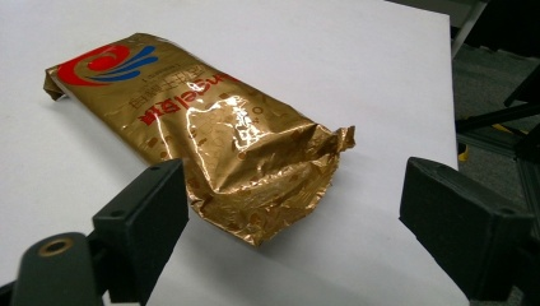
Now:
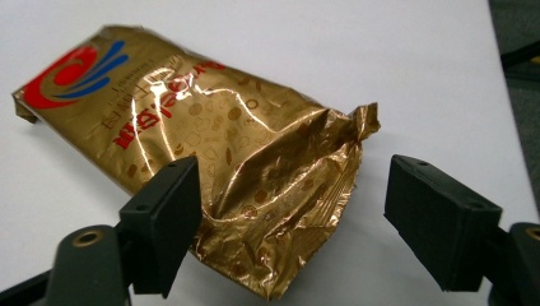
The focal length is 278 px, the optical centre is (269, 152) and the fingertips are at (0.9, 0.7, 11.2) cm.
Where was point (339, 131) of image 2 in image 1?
[323, 143]
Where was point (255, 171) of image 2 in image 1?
[253, 161]
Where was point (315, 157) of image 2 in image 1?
[301, 159]
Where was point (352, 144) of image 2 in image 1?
[331, 156]
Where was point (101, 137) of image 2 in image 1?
[127, 113]
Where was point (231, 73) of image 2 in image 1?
[243, 85]
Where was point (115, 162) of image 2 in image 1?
[137, 134]
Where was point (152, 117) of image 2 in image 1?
[173, 106]
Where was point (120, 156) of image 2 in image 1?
[143, 130]
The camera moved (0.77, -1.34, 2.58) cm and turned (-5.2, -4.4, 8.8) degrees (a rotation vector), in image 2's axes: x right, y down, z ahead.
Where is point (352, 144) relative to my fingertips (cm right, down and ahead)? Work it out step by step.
Match in image 1: (331, 156)
Lens distortion: small
Without the rotation = (331, 156) rotated by (5.2, 4.4, -8.8) degrees = (352, 119)
Parallax in y = 119 - 144 = -25 px
Pixels from centre = 119 - 152 = -33 px
Depth = (focal length × move down - pixels from centre × move ahead) / parallax = (278 × (-1.34) - (-33) × 2.58) / (-25) = (-372.52 - (-85.14)) / (-25) = -287.38 / (-25) = 11.5 cm
Right of the camera = (x - centre x) × depth / focal length = (352 - 269) × 11.5 / 278 = 3.4 cm
Down from the camera = (y - centre y) × depth / focal length = (144 - 152) × 11.5 / 278 = -0.3 cm
Offset = (right, down, depth) - fingertips = (3.4, -0.3, 11.5) - (0.9, 0.7, 11.2) = (2.5, -1.0, 0.3) cm
Between the fingers? maybe
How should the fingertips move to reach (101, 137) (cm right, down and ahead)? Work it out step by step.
Match in image 1: (127, 113)
Lens distortion: small
Without the rotation = (127, 113) rotated by (5.2, 4.4, -8.8) degrees = (145, 109)
Parallax in x = 145 - 101 = 44 px
Pixels from centre = 145 - 269 = -124 px
Depth = (focal length × move right - pixels from centre × move ahead) / parallax = (278 × 0.77 - (-124) × 2.58) / 44 = (214.06 - (-319.92)) / 44 = 533.98 / 44 = 12.1 cm
Right of the camera = (x - centre x) × depth / focal length = (101 - 269) × 12.1 / 278 = -7.3 cm
Down from the camera = (y - centre y) × depth / focal length = (137 - 152) × 12.1 / 278 = -0.7 cm
Offset = (right, down, depth) - fingertips = (-7.3, -0.7, 12.1) - (0.9, 0.7, 11.2) = (-8.2, -1.4, 0.9) cm
Between the fingers? no
